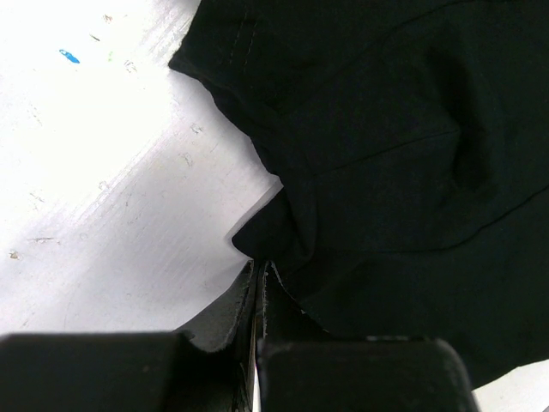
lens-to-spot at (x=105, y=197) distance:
5.1 inches
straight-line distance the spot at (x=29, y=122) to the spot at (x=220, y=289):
3.8 inches
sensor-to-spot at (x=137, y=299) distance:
5.7 inches
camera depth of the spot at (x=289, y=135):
5.3 inches
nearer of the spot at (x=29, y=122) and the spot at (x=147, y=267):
the spot at (x=29, y=122)
